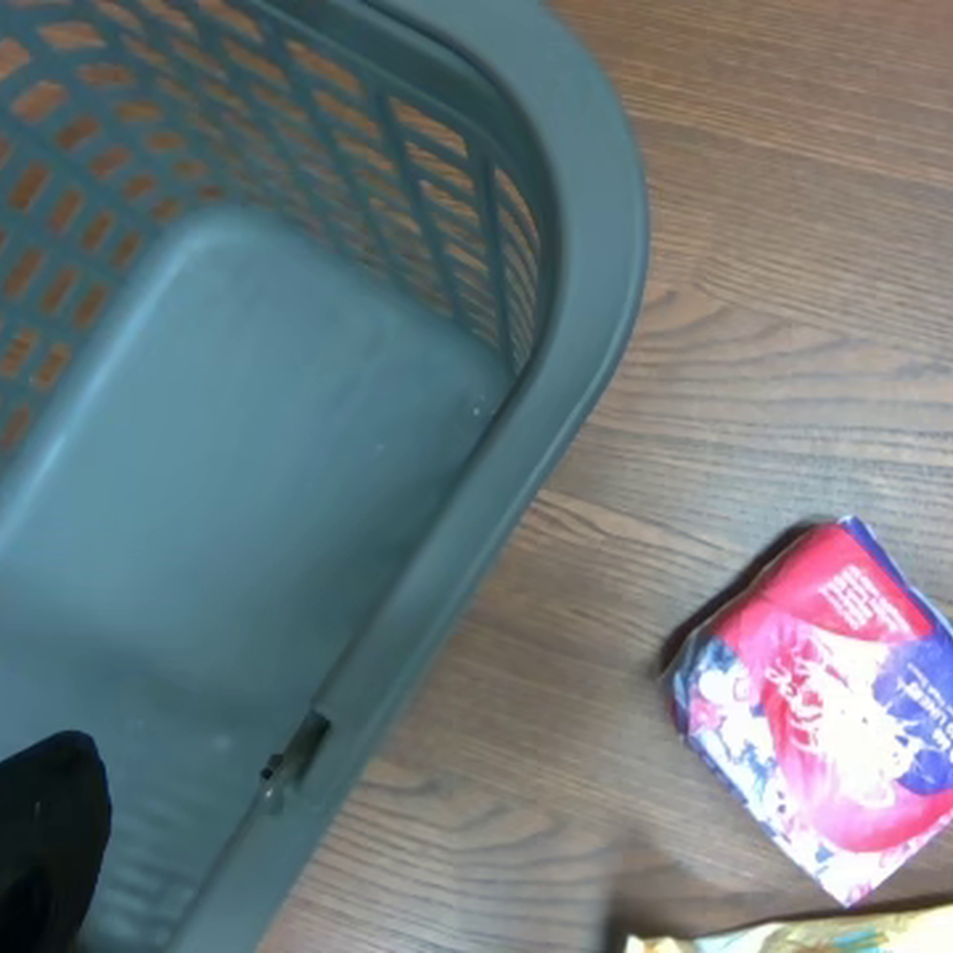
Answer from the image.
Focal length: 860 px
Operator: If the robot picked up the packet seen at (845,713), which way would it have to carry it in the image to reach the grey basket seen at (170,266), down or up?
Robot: Up.
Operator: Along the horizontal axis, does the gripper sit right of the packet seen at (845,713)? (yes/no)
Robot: No.
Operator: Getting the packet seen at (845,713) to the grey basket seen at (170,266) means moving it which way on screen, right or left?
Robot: Left.
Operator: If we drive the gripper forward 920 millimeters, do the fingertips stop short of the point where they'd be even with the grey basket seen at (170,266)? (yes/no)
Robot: No.
